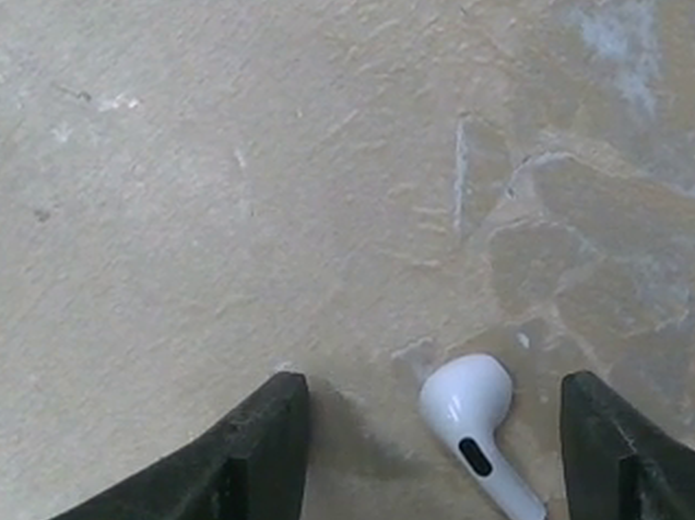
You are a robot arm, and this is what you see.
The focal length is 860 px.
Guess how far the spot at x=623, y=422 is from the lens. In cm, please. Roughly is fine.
11

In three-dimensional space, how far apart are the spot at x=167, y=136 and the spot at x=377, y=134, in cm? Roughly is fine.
4

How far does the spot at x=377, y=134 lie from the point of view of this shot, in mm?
157

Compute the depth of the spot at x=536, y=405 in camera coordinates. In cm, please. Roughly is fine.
15

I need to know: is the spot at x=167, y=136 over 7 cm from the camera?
Yes

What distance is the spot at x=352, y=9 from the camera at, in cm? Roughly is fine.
16

